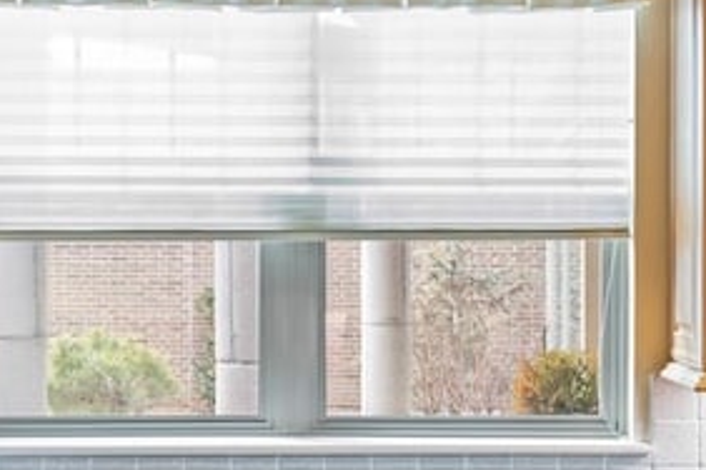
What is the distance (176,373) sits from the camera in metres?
2.88

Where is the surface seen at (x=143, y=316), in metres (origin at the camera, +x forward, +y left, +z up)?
(2.89, 0.48, -0.19)

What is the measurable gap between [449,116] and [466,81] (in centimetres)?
9

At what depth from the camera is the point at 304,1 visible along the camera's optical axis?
268cm

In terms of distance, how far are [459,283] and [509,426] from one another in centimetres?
35

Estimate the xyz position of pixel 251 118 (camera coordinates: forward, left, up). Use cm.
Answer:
(275, 22, 25)

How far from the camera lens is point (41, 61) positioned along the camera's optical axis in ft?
9.10

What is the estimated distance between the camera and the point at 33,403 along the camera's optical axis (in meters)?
2.88

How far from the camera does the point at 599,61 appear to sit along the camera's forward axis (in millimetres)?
2713

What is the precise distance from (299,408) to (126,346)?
426mm

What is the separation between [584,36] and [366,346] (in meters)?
0.85

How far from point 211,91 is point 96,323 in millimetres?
607

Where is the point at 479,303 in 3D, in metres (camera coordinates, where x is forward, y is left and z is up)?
(2.84, -0.29, -0.16)

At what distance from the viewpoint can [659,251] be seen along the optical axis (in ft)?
8.85

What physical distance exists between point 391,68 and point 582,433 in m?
0.93

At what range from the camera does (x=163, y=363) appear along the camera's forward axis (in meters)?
2.89

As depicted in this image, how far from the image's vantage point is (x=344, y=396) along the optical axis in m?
2.85

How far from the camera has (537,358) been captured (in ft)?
9.27
